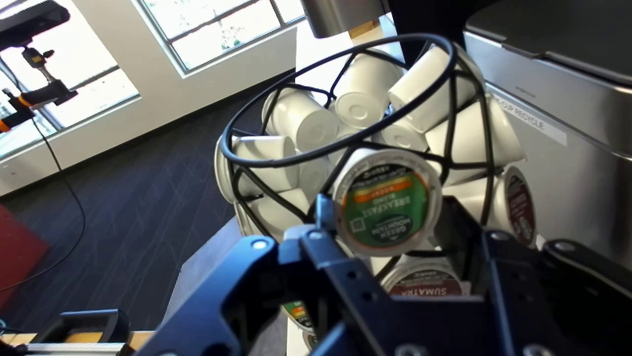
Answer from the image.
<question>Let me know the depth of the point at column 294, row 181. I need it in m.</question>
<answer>The depth is 0.232 m.</answer>
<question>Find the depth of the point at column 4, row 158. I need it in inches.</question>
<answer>The depth is 170.7 in.</answer>
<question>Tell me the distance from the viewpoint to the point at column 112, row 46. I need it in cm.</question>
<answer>Somewhere near 376.1 cm.</answer>
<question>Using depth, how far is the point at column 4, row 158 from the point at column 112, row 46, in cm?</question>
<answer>About 205.7 cm.</answer>
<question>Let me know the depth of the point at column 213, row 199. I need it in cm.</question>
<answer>The depth is 265.7 cm.</answer>
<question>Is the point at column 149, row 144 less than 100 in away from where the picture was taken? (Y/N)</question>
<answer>N</answer>
